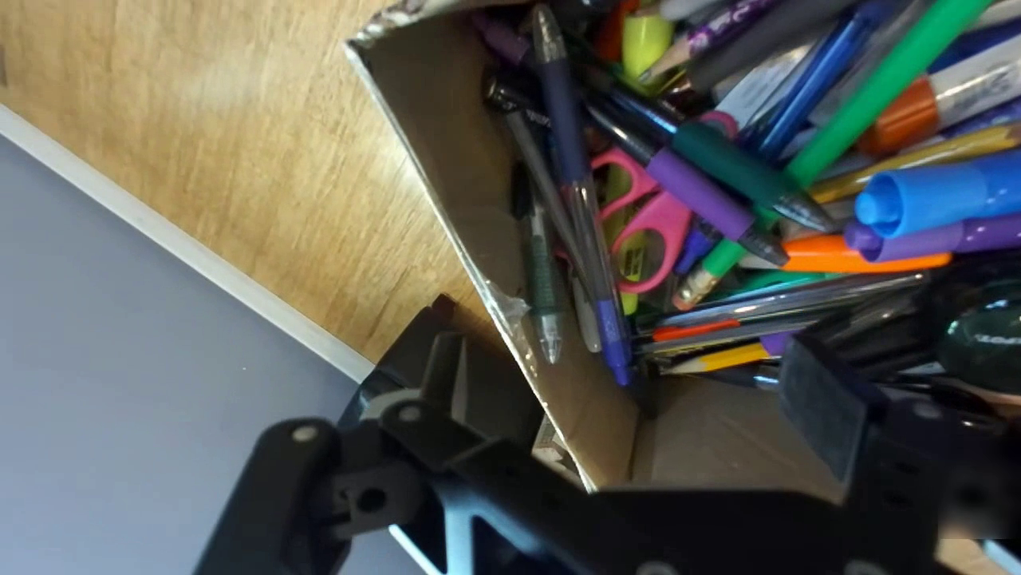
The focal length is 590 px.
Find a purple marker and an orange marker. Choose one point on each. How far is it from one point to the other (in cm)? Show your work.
Purple marker: pixel (682, 180), depth: about 19.2 cm
Orange marker: pixel (664, 334), depth: about 24.3 cm
Gap in the image plane: about 5.5 cm
Depth gap = 24.3 - 19.2 = 5.1 cm
Total distance = sqrt(gap in the image plane^2 + depth gap^2) = sqrt(5.5^2 + 5.1^2) = 7.5 cm
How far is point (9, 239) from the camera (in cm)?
158.1
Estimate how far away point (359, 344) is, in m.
1.90
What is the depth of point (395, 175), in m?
1.50
